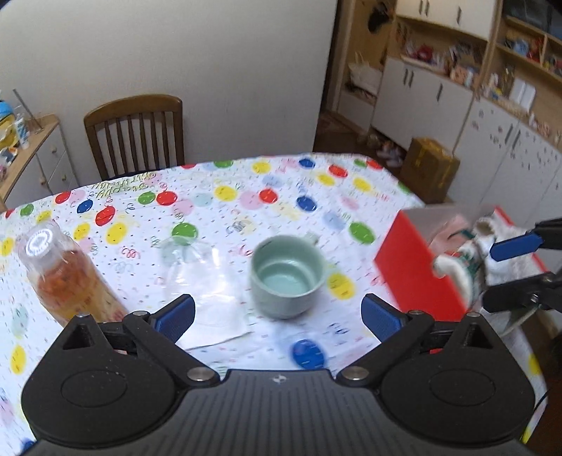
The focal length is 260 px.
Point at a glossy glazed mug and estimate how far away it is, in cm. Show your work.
Pixel: (287, 269)
Edge pixels: (285, 235), (291, 317)
Size in the image = √((291 − 285)² + (317 − 235)²) = 82 px
Actual size ≈ 9.7 cm
Depth = focal length × actual size ÷ size in the image = 260 × 9.7 ÷ 82 = 30.8 cm
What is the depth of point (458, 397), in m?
0.041
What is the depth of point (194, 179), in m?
0.503
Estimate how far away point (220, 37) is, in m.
0.830
